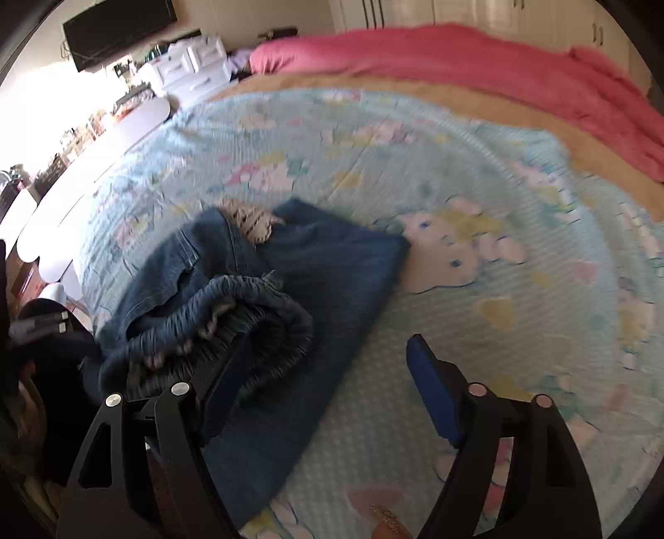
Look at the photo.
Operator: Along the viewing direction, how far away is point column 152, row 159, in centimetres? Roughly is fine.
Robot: 44
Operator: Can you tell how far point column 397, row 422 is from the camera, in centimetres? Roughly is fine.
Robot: 12
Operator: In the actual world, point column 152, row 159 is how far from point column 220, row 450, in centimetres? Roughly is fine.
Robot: 60
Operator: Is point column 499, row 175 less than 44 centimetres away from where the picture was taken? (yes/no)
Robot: yes
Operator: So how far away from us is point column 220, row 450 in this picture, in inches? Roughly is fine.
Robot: 4
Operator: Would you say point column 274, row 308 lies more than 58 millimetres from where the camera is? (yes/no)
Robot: yes
